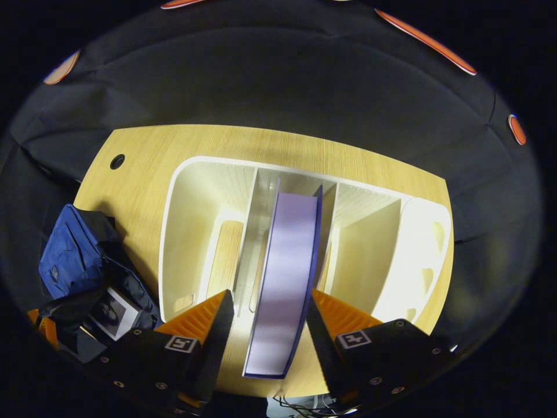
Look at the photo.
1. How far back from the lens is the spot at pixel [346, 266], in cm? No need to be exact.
Roughly 28 centimeters.
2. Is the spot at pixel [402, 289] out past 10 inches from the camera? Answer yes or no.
No.
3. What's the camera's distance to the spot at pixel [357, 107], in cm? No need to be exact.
Roughly 25 centimeters.
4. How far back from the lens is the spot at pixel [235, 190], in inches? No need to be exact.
Roughly 9 inches.
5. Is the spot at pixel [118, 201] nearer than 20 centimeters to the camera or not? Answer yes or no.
No.
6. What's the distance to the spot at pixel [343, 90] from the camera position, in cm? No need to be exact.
Roughly 22 centimeters.
